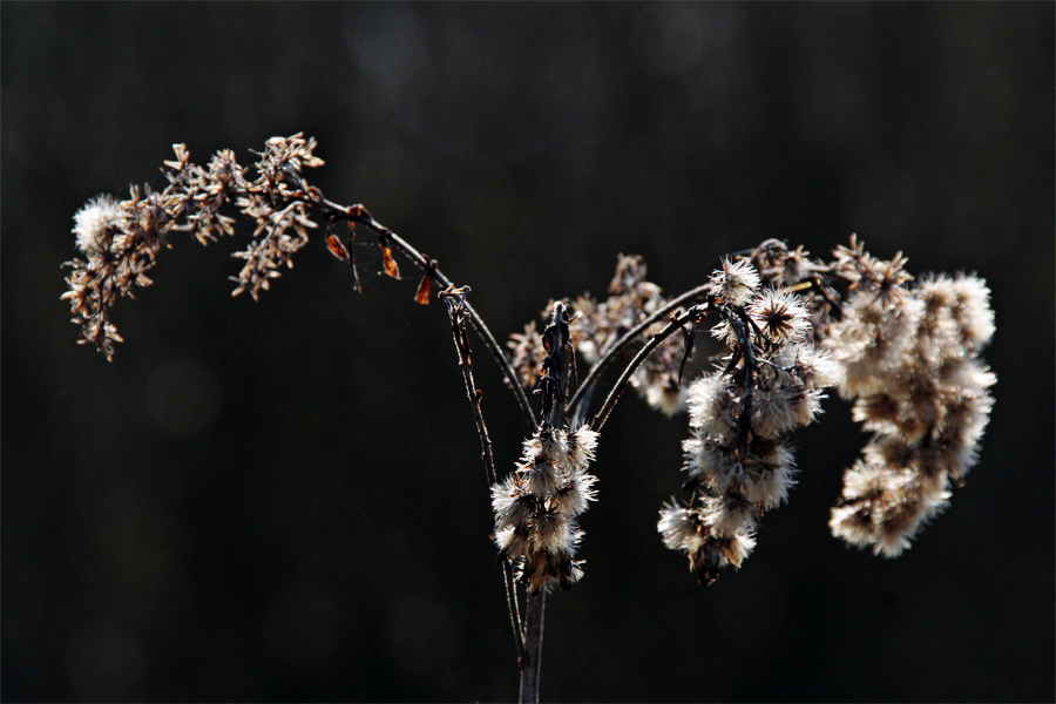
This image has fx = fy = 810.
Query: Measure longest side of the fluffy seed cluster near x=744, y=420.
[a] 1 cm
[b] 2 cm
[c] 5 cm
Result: c
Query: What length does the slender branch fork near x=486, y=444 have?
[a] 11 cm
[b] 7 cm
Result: b
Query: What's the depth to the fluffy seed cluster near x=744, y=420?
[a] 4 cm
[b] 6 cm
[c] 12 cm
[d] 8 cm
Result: c
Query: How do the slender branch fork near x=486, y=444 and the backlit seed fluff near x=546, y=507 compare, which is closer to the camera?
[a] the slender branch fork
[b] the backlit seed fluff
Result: b
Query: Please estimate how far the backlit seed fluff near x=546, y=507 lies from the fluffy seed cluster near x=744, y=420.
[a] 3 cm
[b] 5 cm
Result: a
